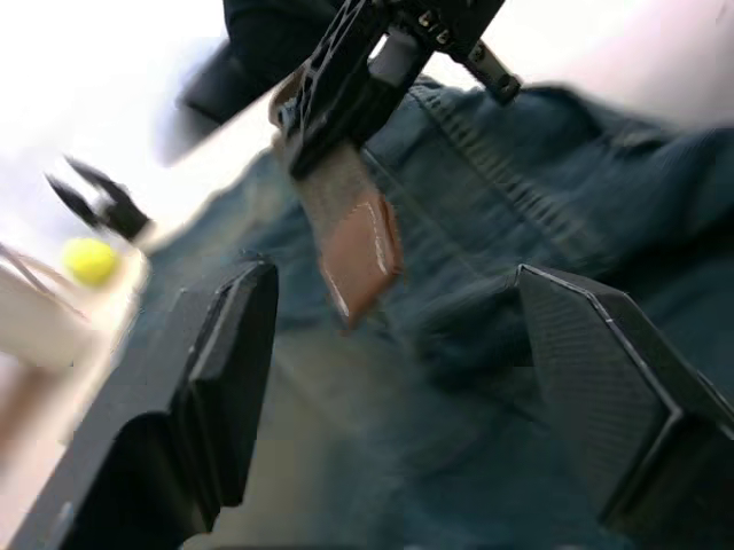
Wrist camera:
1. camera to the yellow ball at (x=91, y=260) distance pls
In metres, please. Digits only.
0.624
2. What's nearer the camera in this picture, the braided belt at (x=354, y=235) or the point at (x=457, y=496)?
point at (x=457, y=496)
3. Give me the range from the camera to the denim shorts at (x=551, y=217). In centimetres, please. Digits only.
18.7
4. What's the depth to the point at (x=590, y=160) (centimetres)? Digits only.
19.4
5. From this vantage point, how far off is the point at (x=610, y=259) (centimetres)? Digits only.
16.3
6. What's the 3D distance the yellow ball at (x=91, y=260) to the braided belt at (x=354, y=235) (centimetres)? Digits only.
59.0
